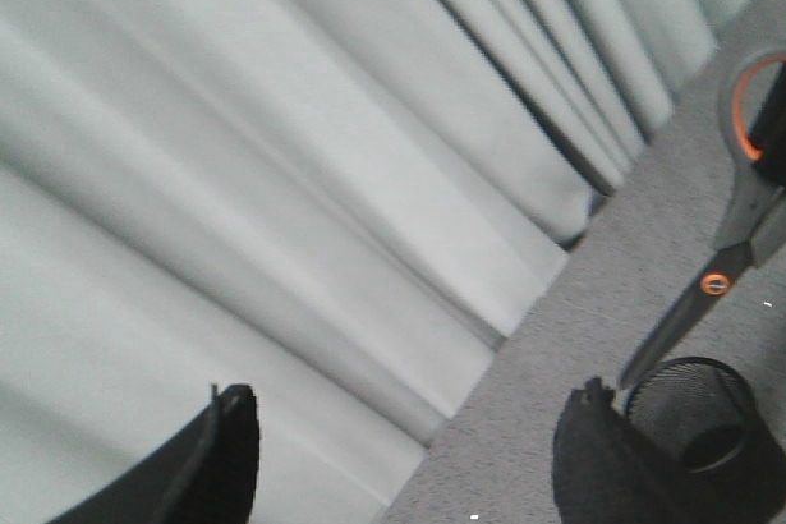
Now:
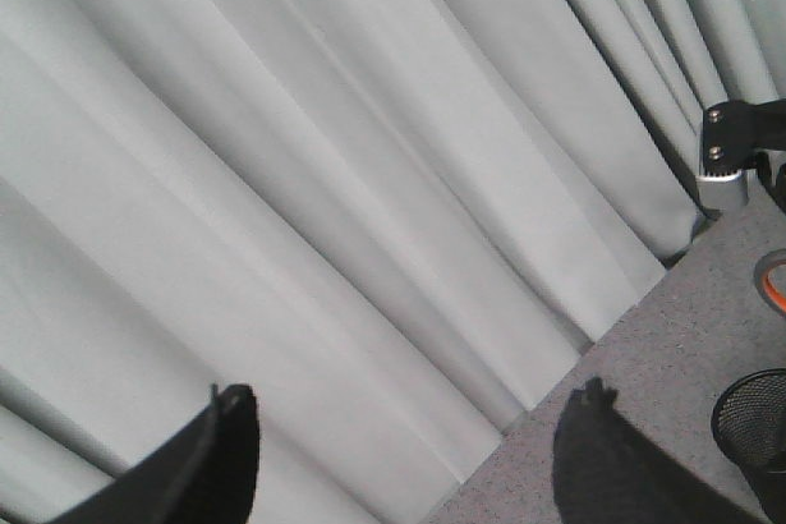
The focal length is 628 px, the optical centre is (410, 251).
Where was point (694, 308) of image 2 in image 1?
[598, 292]
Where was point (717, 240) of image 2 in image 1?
[613, 219]
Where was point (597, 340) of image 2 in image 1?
[509, 335]
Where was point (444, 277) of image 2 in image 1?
[339, 297]
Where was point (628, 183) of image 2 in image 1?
[521, 171]
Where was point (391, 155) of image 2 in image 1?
[263, 173]
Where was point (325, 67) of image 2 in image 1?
[171, 83]
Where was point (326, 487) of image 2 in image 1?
out of view
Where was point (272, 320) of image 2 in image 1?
[150, 372]
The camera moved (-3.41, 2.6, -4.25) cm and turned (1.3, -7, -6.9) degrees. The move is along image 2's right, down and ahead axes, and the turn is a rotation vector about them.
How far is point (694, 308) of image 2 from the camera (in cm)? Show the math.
Same point in image 1: (598, 292)
Lens distortion: small
Without the rotation = (598, 292) rotated by (-1.3, 7, 6.9) degrees = (678, 337)
Parallax in y = 337 - 308 = 29 px
Pixels from centre = 337 - 251 = 86 px
Depth = (focal length * move down - pixels from centre * move ahead) / parallax = (628 * 2.6 - 86 * (-4.25)) / 29 = (1632.8 - (-365.5)) / 29 = 1998.3 / 29 = 68.9 cm
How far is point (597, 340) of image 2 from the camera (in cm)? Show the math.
Same point in image 1: (509, 335)
Lens distortion: small
Without the rotation = (509, 335) rotated by (-1.3, 7, 6.9) degrees = (578, 368)
Parallax in y = 368 - 340 = 28 px
Pixels from centre = 368 - 251 = 117 px
Depth = (focal length * move down - pixels from centre * move ahead) / parallax = (628 * 2.6 - 117 * (-4.25)) / 28 = (1632.8 - (-497.25)) / 28 = 2130.05 / 28 = 76.1 cm
